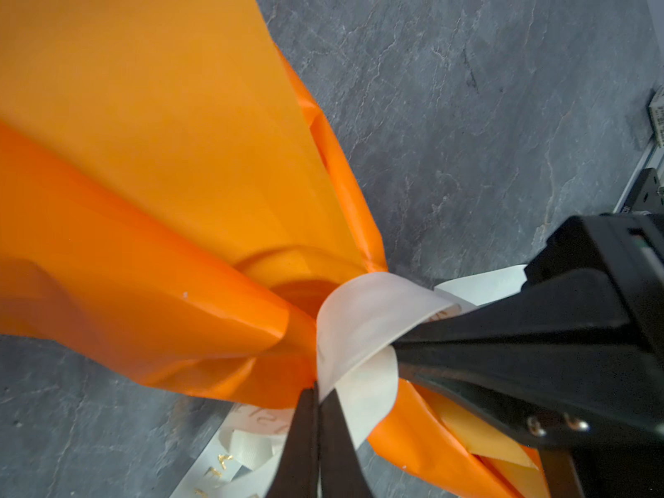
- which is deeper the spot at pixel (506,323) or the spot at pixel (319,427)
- The spot at pixel (506,323), it's more distant.
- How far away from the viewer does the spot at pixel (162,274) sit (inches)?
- Around 2.9 inches.
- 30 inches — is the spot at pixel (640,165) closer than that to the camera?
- Yep.
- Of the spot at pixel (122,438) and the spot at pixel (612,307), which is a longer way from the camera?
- The more distant is the spot at pixel (122,438).
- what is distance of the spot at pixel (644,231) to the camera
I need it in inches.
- Roughly 4.4 inches from the viewpoint.
